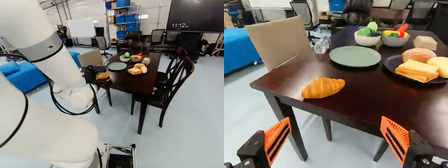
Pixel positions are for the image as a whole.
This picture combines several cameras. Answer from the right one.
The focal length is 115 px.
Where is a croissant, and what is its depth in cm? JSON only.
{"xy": [323, 88], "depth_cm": 33.8}
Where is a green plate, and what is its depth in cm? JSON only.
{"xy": [355, 55], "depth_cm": 59.8}
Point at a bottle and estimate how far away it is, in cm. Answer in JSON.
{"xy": [321, 45], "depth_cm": 59.6}
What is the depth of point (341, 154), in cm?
88.6
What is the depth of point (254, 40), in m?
0.72
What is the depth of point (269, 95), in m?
0.40
